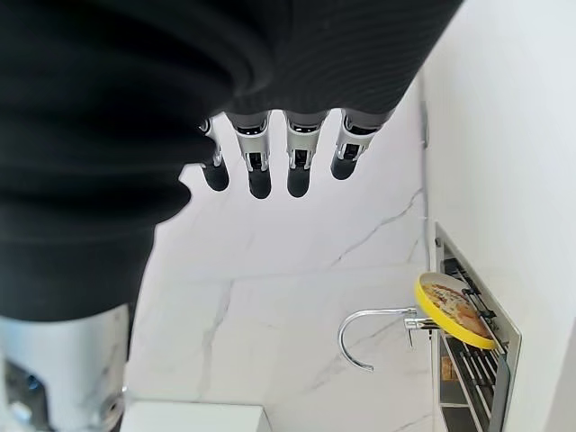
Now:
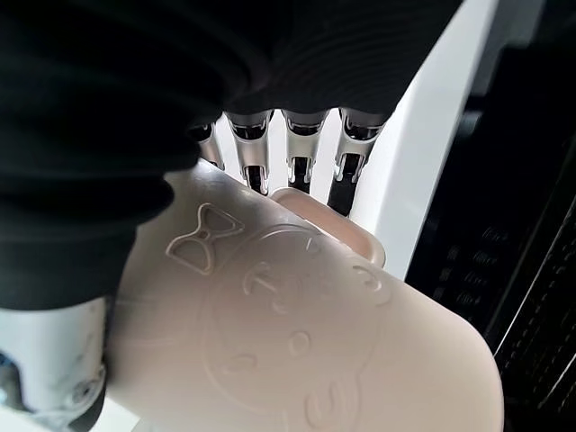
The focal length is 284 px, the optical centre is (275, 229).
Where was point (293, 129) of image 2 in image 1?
on the gripper
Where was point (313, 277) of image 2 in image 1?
out of view
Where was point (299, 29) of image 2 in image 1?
on the gripper
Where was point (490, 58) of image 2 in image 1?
out of view
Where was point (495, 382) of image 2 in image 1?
out of view
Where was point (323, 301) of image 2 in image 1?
out of view
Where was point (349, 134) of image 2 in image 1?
on the gripper
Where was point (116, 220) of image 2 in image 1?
on the gripper
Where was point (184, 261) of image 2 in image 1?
out of view
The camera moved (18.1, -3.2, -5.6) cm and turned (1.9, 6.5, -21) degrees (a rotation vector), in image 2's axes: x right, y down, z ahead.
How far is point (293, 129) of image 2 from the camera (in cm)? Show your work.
Same point in image 1: it moves with the camera, so can't triangulate
Depth by eye ≈ 12.6 cm
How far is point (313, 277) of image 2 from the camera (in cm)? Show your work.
Same point in image 1: out of view, so can't triangulate
Depth by eye ≈ 8.8 cm
